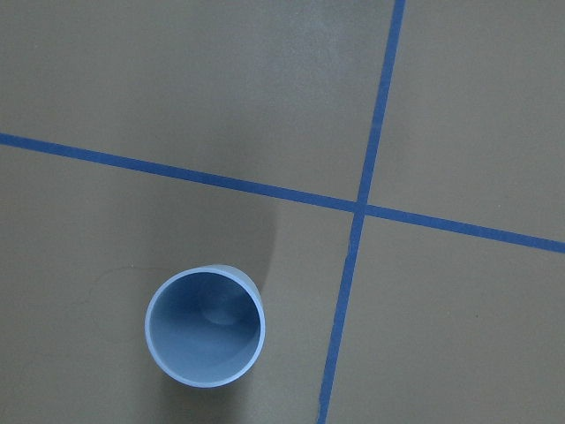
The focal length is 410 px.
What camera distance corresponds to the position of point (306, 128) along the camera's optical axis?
38.4 cm

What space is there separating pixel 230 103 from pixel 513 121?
269 millimetres

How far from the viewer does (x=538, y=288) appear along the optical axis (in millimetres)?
383

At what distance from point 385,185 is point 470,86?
0.413 feet

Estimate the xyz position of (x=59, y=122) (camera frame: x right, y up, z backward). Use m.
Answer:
(-0.208, 0.082, -0.379)

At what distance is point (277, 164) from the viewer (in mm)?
383

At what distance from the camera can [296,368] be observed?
0.38m

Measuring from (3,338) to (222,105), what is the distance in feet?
0.97

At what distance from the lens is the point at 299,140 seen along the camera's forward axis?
384 mm

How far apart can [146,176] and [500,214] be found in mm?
335

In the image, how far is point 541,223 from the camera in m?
0.39

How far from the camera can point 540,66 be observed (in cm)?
38.9

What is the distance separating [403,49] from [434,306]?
0.24 metres

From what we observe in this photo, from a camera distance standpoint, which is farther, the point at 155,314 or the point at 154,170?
the point at 154,170

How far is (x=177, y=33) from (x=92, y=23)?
0.265ft

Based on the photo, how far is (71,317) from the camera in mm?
375

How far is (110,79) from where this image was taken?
38.1cm

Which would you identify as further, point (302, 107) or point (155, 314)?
point (302, 107)

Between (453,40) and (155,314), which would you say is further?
(453,40)

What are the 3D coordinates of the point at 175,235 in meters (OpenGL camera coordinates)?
(-0.100, -0.023, -0.379)

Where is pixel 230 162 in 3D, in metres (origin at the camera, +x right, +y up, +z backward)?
(-0.049, 0.045, -0.382)
